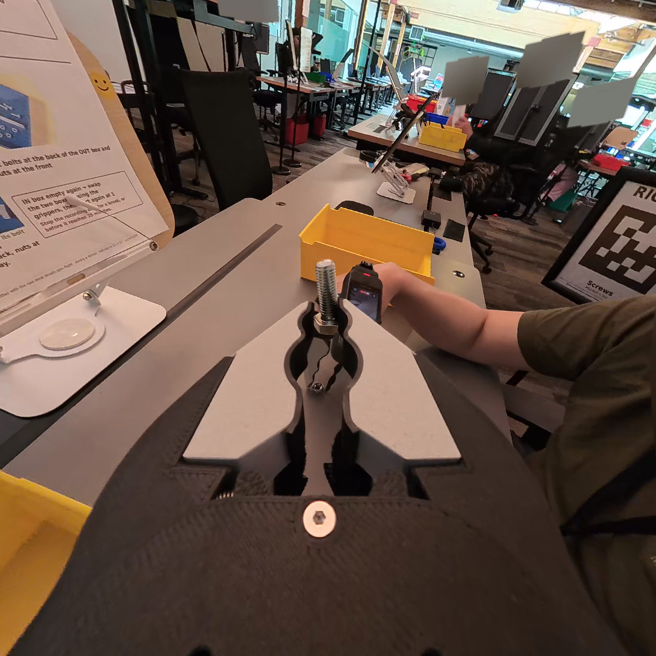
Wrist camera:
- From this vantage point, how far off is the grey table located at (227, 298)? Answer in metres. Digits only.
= 0.534
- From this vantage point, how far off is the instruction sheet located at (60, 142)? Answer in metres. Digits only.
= 0.288
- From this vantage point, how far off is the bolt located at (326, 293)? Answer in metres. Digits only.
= 0.135
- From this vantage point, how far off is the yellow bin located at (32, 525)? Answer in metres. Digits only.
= 0.253
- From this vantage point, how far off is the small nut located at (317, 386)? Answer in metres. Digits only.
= 0.420
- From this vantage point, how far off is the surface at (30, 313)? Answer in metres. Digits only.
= 0.264
